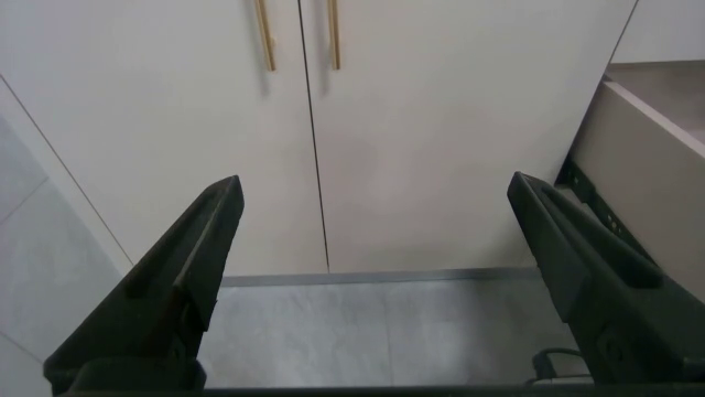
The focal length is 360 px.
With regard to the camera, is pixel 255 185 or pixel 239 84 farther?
pixel 255 185

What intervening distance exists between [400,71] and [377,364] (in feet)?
1.843

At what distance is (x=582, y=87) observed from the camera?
50.5cm

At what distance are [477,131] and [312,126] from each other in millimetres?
251

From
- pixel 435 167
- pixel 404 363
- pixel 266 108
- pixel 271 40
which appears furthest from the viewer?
pixel 404 363

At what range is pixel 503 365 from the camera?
2.360ft

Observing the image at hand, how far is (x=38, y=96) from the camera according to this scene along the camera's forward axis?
480mm

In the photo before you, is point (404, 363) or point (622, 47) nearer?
point (622, 47)

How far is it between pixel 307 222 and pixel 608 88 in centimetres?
51.7

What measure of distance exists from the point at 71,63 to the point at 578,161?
75.5 cm

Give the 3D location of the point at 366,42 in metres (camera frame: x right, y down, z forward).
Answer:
(0.019, -0.201, 0.452)

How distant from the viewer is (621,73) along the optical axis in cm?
56.2

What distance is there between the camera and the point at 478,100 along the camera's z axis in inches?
20.17

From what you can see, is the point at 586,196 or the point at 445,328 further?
the point at 445,328

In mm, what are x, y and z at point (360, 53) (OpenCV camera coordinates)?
(13, -191, 461)

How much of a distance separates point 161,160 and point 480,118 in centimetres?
49.1

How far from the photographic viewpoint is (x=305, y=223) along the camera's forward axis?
0.667 meters

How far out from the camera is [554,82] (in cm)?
49.8

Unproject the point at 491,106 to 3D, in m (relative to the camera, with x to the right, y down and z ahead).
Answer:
(0.204, -0.139, 0.520)

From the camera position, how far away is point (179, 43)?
1.454 feet

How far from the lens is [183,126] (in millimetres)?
519

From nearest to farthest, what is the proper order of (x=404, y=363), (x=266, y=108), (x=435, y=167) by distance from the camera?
(x=266, y=108) < (x=435, y=167) < (x=404, y=363)

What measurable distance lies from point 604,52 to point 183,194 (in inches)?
25.98
